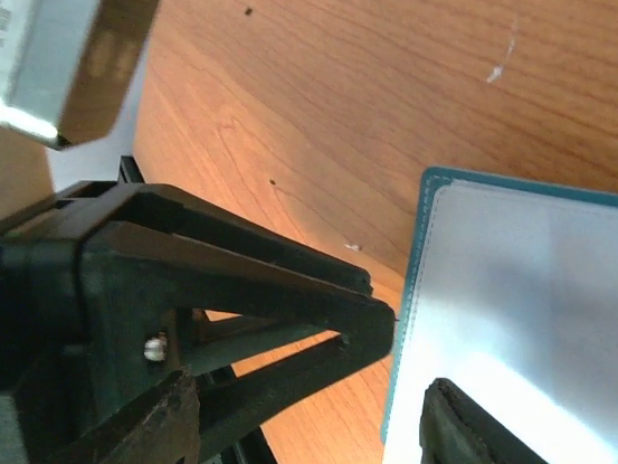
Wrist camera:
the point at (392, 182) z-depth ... 6.4 inches
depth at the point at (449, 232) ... 5.2 inches
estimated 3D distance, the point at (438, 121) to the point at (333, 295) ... 2.9 inches
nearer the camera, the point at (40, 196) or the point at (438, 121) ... the point at (40, 196)
